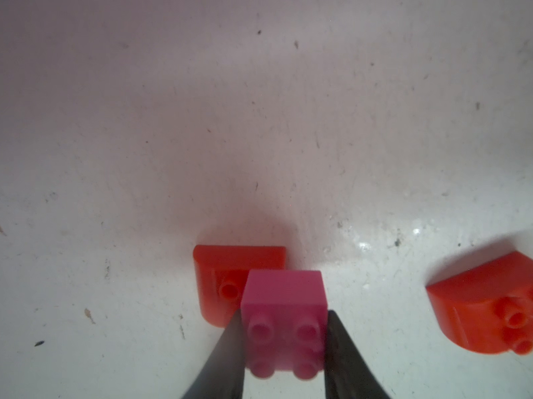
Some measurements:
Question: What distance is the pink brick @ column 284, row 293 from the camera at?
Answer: 8.3 cm.

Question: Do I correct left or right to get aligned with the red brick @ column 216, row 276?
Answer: Left.

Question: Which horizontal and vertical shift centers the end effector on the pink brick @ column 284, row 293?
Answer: 0.1 cm right, 2.0 cm up.

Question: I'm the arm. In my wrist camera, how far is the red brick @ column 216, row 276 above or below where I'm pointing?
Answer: 1.0 cm up.

